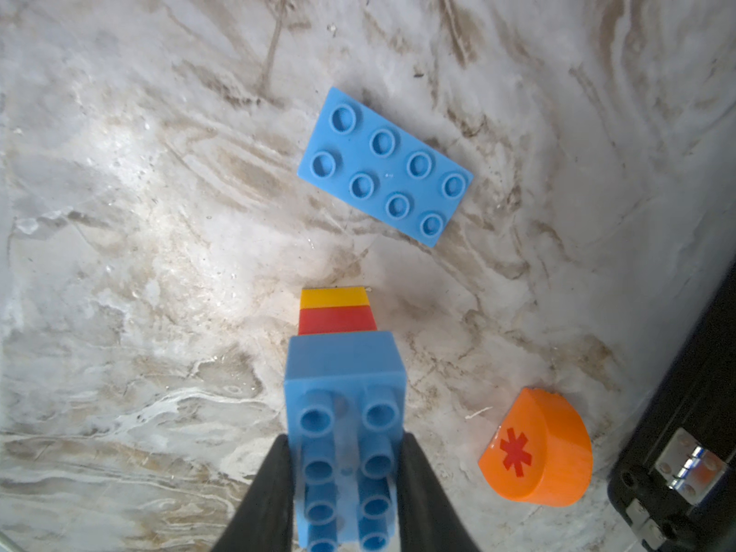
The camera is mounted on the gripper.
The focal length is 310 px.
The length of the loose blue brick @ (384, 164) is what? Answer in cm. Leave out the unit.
6.3
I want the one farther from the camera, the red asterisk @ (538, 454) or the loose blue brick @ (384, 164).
red asterisk
